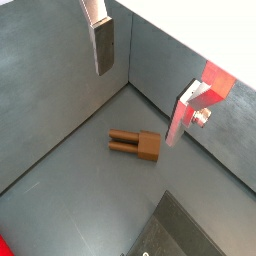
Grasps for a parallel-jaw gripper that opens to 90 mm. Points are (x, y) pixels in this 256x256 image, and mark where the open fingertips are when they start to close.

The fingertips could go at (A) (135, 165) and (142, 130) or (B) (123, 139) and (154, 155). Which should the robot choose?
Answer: A

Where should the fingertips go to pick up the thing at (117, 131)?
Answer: [[136, 167], [140, 129]]

